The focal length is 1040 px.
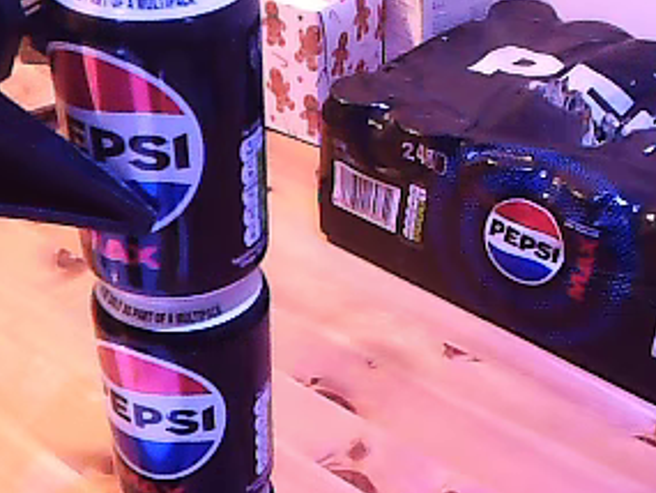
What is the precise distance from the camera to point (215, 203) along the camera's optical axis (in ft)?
1.085

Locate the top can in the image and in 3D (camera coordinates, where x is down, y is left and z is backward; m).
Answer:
(155,102), at (-0.041, 0.050, -0.306)

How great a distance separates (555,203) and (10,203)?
0.390 m

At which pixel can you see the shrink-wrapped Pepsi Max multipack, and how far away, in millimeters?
[650, 217], 599 millimeters

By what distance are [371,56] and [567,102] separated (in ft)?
0.823

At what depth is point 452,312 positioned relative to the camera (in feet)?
2.354

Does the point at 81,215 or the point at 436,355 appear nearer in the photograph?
the point at 81,215

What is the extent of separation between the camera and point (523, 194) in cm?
64.9

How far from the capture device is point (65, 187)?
31.8 centimetres

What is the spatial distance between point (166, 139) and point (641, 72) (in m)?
0.531

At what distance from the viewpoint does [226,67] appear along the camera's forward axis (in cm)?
30.8

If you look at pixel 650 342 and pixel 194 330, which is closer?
pixel 194 330

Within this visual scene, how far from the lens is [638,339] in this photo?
24.60 inches

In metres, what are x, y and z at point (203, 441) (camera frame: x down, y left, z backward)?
(0.072, 0.046, -0.385)

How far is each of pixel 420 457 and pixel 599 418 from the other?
4.59 inches

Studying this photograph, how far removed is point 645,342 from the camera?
0.622 metres

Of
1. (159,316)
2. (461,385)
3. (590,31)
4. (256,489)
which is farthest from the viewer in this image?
(590,31)

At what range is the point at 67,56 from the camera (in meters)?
0.309

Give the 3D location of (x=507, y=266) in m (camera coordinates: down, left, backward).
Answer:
(0.013, -0.117, -0.675)
